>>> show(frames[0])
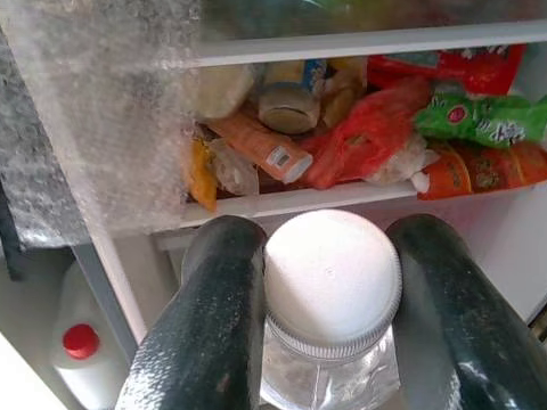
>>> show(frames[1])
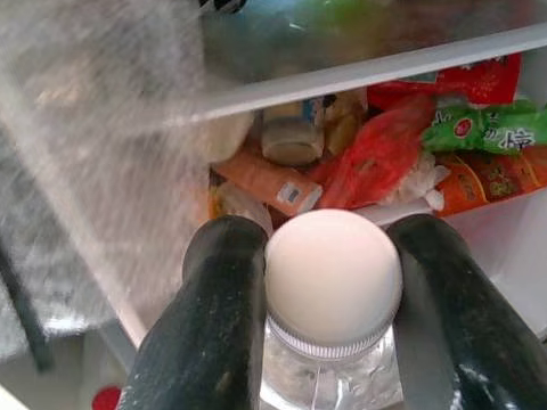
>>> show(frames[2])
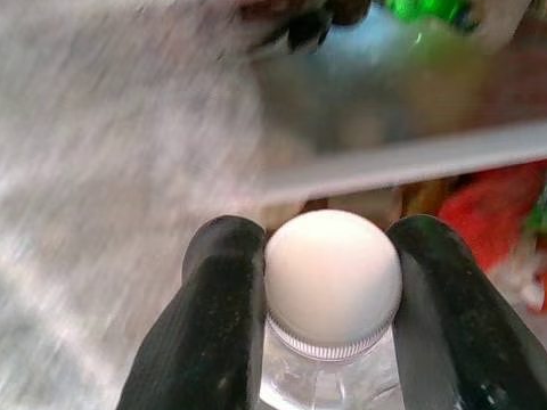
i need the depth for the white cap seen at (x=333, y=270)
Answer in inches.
3.5
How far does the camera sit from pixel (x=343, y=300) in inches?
3.3
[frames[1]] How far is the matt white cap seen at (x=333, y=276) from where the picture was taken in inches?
3.4
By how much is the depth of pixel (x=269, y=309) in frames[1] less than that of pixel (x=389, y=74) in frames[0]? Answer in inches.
17.9
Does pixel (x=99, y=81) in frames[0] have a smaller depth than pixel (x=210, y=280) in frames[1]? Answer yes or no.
No
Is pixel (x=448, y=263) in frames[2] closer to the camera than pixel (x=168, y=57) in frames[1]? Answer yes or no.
Yes
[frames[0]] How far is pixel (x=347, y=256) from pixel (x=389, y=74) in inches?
19.6
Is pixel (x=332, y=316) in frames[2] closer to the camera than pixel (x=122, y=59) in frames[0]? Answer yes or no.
Yes
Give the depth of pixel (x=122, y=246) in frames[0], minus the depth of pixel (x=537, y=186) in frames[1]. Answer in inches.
-5.4
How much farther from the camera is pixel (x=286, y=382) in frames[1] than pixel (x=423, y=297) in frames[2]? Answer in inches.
1.2
